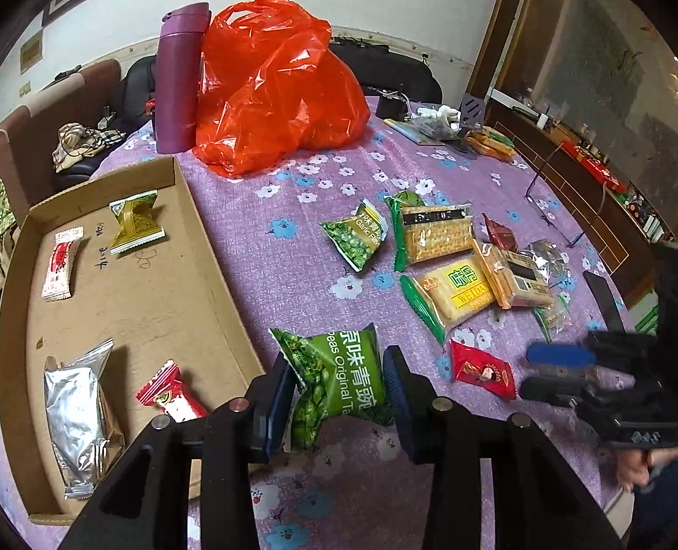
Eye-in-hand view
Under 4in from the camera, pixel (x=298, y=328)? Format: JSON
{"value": false}

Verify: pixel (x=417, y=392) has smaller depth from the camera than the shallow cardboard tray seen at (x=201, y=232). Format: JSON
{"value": true}

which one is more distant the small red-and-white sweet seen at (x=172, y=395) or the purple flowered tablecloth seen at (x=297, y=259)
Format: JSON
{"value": "purple flowered tablecloth"}

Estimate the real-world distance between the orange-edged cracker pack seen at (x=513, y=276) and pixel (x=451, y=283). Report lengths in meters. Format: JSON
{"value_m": 0.061}

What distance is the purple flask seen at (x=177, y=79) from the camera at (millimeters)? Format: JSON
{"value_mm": 231}

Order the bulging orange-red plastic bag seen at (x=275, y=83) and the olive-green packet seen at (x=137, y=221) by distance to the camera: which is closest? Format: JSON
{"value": "olive-green packet"}

